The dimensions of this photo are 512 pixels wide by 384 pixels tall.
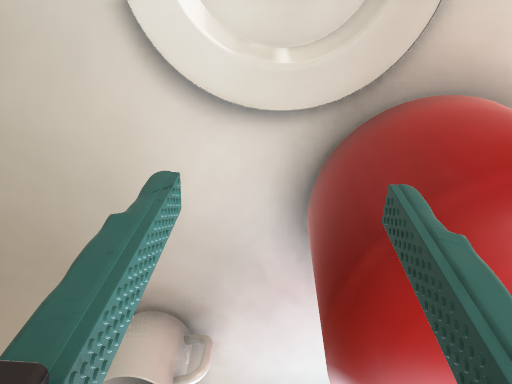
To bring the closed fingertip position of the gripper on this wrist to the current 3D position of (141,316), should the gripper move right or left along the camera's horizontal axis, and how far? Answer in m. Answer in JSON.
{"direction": "left", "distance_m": 0.140}

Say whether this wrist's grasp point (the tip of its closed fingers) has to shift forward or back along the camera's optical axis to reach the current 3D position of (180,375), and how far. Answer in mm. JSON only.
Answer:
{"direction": "forward", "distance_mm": 254}

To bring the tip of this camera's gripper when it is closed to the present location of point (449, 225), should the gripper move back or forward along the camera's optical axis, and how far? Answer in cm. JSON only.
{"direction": "forward", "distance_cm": 4.5}

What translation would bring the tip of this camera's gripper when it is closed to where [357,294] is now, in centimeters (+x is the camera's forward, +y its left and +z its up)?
(6.9, -4.7, -5.6)

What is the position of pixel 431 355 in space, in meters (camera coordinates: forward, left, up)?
(0.216, -0.090, -0.084)

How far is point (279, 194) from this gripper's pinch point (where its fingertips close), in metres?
0.250

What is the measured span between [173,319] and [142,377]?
8.8cm

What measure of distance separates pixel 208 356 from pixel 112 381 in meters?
0.121

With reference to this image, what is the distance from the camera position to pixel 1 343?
0.517 meters

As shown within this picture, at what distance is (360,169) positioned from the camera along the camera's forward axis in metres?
0.313

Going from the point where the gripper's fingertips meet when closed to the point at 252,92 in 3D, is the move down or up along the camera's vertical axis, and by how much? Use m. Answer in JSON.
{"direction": "up", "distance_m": 0.087}

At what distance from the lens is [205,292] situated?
1.547ft

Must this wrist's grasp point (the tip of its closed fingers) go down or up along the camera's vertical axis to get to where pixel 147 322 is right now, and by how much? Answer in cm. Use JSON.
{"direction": "down", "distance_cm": 14.2}

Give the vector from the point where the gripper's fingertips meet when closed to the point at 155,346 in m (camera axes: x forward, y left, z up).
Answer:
(0.267, 0.115, -0.158)

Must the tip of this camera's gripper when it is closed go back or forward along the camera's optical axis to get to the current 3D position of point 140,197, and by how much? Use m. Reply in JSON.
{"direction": "back", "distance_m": 0.024}

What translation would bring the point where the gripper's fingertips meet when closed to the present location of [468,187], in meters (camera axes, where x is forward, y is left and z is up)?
(0.047, -0.098, 0.004)

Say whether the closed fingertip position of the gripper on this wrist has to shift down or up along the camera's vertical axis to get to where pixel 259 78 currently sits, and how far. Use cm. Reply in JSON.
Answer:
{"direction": "up", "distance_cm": 9.8}

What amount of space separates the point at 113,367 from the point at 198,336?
9.4 centimetres

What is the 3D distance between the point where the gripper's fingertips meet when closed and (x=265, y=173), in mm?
242

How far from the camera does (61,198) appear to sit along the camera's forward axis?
0.430 metres
